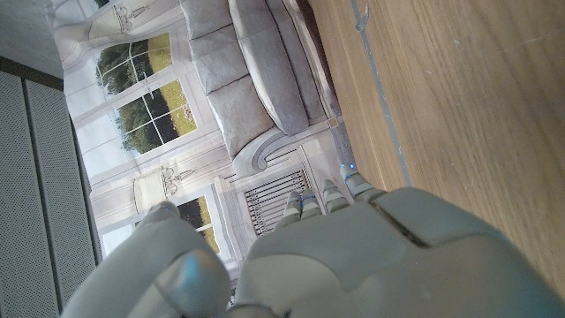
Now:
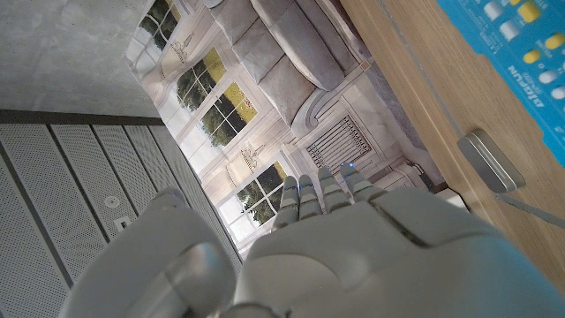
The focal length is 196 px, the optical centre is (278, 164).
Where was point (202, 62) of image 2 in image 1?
[146, 42]
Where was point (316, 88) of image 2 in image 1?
[274, 126]
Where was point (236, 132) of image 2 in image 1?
[161, 141]
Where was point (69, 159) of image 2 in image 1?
out of view
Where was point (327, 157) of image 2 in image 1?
[267, 212]
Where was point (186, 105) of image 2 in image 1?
[104, 84]
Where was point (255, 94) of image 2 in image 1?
[200, 106]
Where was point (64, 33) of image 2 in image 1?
out of view
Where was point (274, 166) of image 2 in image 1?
[197, 201]
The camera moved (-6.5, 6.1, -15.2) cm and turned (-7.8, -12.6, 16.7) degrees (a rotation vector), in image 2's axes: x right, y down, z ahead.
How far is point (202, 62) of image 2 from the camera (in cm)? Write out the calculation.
In image 1: (146, 42)
Lens distortion: small, but non-square pixels can throw off triangulation
Estimated depth ≈ 84.4 cm
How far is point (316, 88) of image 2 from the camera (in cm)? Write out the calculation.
In image 1: (274, 126)
Lens distortion: small, but non-square pixels can throw off triangulation
Estimated depth ≈ 71.3 cm
